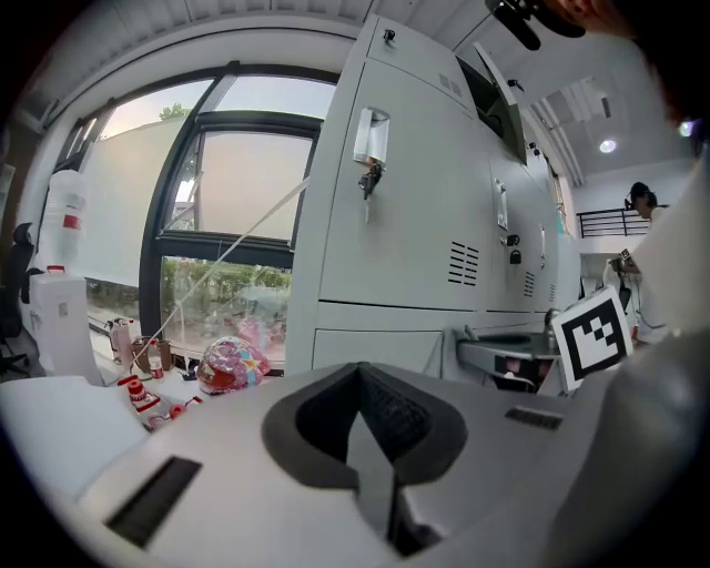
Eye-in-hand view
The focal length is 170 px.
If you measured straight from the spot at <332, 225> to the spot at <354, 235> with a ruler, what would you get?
around 2.6 centimetres
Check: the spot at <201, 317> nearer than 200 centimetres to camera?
yes
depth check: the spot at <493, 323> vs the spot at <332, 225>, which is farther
the spot at <493, 323>
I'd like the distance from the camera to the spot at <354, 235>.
around 17.9 centimetres
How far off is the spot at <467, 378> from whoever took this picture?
around 19.9 centimetres
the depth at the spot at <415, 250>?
around 20.3 centimetres
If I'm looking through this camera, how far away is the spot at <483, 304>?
around 25.2 centimetres
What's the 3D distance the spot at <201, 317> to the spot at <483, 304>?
around 136.5 centimetres
